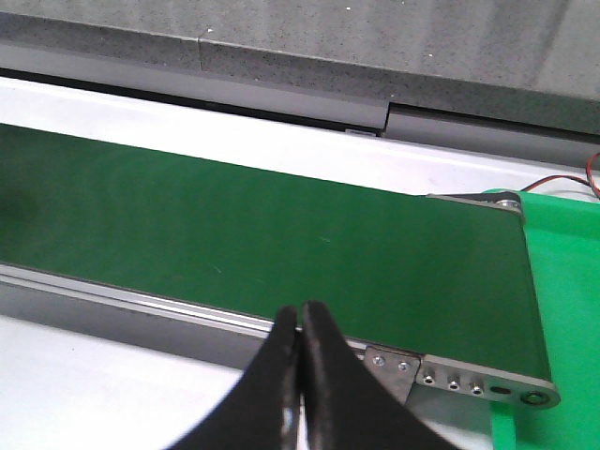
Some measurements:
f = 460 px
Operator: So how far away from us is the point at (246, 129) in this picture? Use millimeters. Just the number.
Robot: 571
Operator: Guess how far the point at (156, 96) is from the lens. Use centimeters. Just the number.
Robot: 60.8
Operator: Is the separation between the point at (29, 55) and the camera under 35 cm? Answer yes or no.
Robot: No
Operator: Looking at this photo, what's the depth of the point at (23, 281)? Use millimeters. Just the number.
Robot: 319
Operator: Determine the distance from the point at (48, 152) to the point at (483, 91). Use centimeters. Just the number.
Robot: 43.1
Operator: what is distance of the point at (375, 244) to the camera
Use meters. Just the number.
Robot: 0.348
